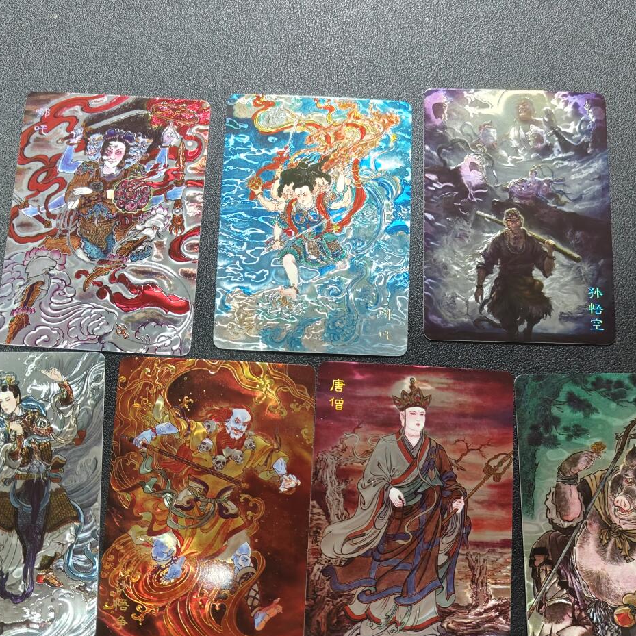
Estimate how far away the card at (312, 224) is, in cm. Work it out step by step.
Endpoints: (314, 96), (314, 353)
Real size: about 8.6 cm
Size in the image = 353 - 96 = 257 px
Focal length: about 660 px
Distance from the camera = focal length * real size / size in the image = 660 * 8.6 / 257 = 22.1 cm
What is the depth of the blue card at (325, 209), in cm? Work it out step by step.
Endpoints: (311, 95), (313, 353)
Real size: about 8.6 cm
Size in the image = sqrt((313 - 311)^2 + (353 - 95)^2) = 258 px
Distance from the camera = focal length * real size / size in the image = 660 * 8.6 / 258 = 22.0 cm
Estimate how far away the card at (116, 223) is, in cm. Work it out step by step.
Endpoints: (108, 94), (108, 351)
Real size: about 8.5 cm
Size in the image = 351 - 94 = 257 px
Distance from the camera = focal length * real size / size in the image = 660 * 8.5 / 257 = 21.8 cm
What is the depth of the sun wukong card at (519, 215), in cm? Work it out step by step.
Endpoints: (519, 90), (519, 341)
Real size: about 8.5 cm
Size in the image = 341 - 90 = 251 px
Distance from the camera = focal length * real size / size in the image = 660 * 8.5 / 251 = 22.4 cm
